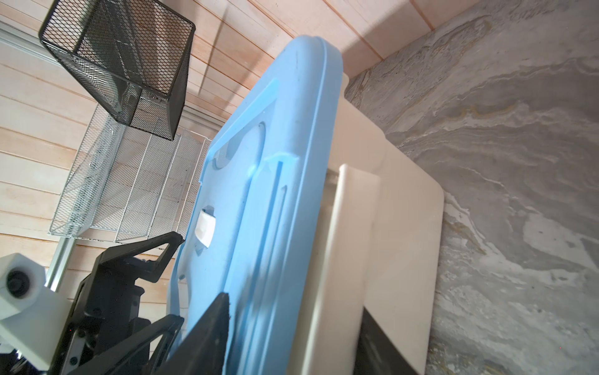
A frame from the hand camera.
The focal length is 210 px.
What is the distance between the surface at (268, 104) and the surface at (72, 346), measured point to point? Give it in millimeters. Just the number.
246
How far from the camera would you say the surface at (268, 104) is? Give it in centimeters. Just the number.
14.4
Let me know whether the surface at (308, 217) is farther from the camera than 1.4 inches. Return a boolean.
True
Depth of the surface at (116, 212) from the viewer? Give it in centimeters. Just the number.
59.1
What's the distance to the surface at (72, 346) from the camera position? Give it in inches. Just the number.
6.8
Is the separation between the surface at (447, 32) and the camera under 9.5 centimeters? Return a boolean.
False
